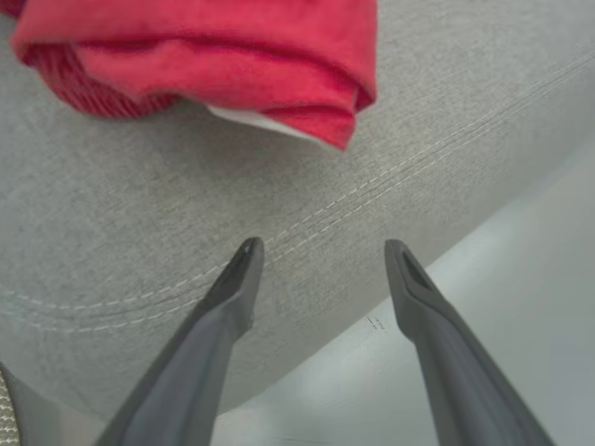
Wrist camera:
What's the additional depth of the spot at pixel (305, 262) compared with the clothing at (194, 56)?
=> 0.063m
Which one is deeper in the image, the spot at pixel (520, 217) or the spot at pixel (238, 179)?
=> the spot at pixel (520, 217)
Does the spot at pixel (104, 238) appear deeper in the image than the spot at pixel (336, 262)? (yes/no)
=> no
